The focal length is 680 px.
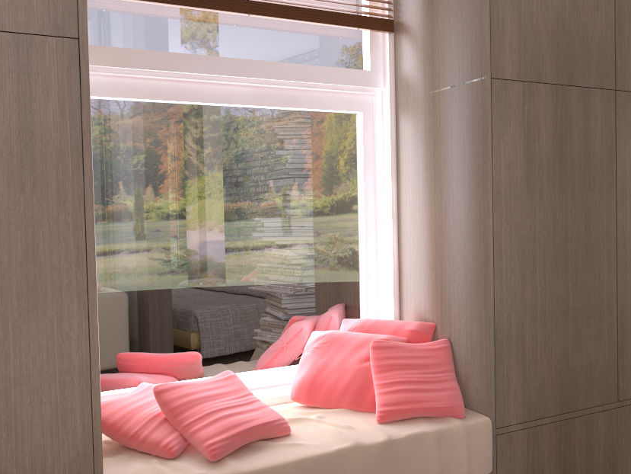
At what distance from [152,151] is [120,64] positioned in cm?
35

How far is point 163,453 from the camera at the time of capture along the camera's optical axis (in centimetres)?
216

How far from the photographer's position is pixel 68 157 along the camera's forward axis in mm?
1833

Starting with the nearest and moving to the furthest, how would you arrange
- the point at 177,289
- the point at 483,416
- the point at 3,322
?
1. the point at 3,322
2. the point at 483,416
3. the point at 177,289

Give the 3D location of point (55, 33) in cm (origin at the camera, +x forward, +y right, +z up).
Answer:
(181, -69, 54)

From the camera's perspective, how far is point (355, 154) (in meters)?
3.07

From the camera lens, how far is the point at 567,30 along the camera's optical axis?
2674 mm

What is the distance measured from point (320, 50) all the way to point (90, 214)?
144 cm

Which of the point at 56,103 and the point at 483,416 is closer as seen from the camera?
the point at 56,103

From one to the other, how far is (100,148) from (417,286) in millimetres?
1416

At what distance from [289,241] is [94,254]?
46.2 inches

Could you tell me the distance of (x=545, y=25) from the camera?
2620 mm

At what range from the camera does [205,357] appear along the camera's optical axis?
109 inches

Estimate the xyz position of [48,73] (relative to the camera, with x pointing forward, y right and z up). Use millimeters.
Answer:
(1806, -710, 434)

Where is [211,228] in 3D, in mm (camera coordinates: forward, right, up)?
(2770, -427, 36)

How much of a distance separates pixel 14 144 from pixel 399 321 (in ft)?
5.55

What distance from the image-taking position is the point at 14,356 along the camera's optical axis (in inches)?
70.2

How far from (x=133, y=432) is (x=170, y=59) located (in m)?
1.37

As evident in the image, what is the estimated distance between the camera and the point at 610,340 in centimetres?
283

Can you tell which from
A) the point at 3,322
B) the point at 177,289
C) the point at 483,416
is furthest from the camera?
the point at 177,289

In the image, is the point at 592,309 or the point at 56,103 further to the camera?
the point at 592,309

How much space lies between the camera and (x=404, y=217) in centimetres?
299

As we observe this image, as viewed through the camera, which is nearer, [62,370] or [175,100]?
[62,370]
